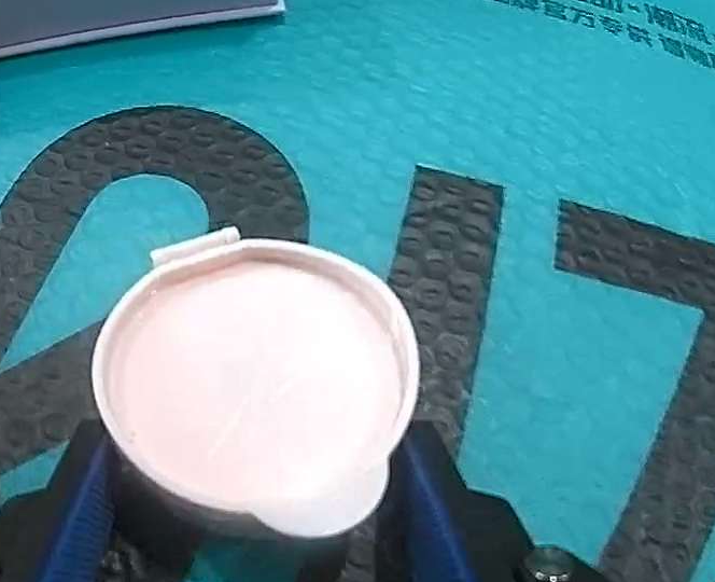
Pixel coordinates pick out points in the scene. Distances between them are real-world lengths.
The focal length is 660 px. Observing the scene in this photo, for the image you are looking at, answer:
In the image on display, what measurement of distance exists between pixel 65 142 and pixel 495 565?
0.15 m

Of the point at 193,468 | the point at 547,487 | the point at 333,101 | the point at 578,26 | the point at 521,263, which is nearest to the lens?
the point at 193,468

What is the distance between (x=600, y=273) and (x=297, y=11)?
127mm

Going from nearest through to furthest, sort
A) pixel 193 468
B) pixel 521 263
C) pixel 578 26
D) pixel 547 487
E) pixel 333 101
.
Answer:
1. pixel 193 468
2. pixel 547 487
3. pixel 521 263
4. pixel 333 101
5. pixel 578 26

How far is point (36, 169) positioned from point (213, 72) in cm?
6.0

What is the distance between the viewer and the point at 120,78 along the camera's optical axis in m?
0.18

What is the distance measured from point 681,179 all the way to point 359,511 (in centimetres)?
14.2

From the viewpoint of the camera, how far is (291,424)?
0.12 meters

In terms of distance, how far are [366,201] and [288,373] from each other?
0.197 feet

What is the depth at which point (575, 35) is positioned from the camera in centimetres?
21.6

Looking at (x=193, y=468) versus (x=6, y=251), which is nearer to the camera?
(x=193, y=468)

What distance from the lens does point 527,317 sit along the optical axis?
0.15 m

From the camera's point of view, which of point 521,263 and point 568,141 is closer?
point 521,263

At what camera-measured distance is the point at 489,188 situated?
173 millimetres

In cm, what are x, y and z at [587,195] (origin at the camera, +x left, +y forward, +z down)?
(-6.4, 17.5, -2.5)

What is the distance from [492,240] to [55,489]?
116 millimetres

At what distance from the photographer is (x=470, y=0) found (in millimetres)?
220

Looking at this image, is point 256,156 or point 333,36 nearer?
point 256,156

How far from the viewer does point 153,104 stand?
7.00 inches

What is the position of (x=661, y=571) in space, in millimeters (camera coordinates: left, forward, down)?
(-67, 123, 60)

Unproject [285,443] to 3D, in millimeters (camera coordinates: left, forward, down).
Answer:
(12, 115, 27)

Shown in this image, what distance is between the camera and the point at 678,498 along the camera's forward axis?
0.13 meters

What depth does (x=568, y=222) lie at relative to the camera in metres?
0.17
